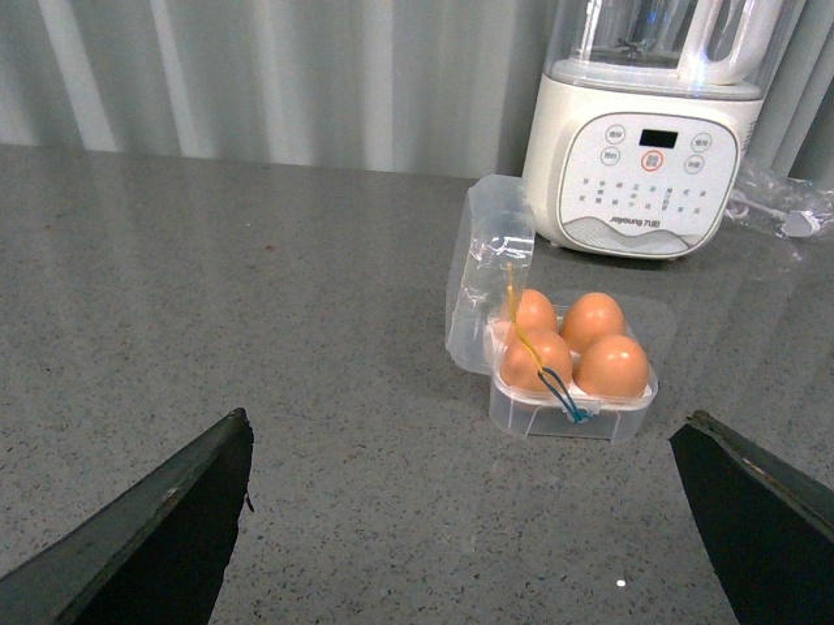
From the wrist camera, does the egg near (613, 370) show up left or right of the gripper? I'm going with right.
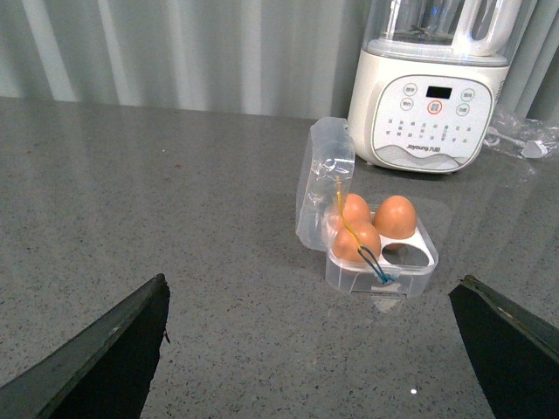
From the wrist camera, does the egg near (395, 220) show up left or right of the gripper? I'm going with right.
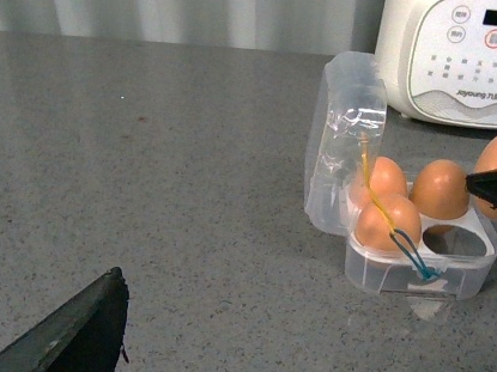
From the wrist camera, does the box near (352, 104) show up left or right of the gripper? I'm going with right.
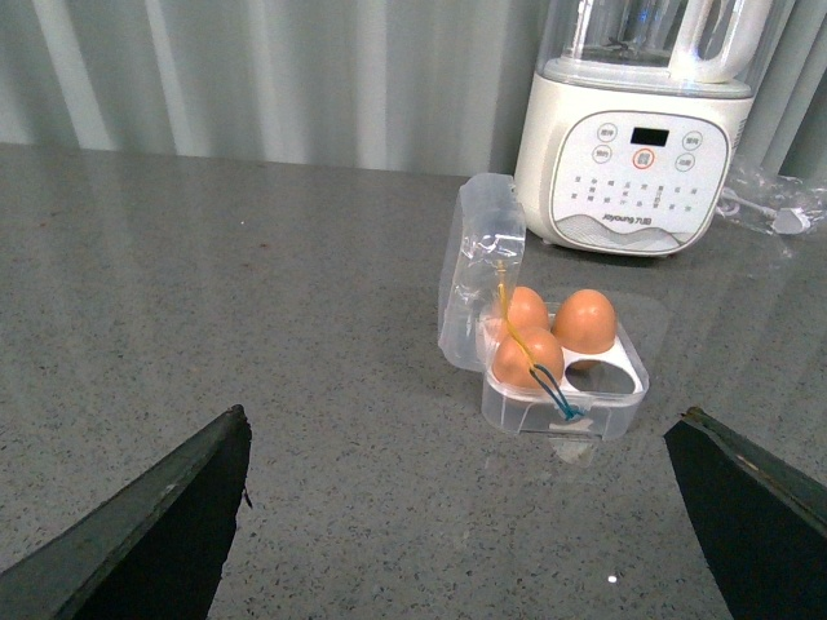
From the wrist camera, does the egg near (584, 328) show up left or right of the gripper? I'm going with right.
